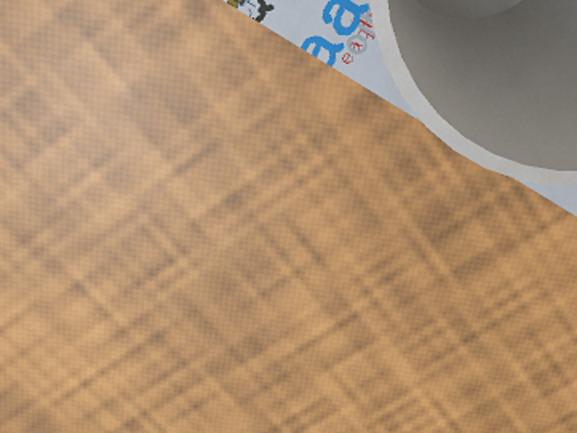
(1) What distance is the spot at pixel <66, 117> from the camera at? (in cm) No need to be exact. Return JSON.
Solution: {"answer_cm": 24}
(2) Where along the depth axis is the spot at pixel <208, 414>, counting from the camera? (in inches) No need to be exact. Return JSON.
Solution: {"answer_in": 11}
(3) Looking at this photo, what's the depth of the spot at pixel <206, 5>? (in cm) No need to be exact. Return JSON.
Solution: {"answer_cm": 22}
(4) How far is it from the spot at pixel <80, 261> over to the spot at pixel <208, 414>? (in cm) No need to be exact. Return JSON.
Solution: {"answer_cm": 8}
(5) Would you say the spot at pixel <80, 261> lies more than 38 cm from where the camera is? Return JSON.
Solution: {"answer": false}
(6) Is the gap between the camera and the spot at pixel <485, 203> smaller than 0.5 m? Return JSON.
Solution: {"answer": true}
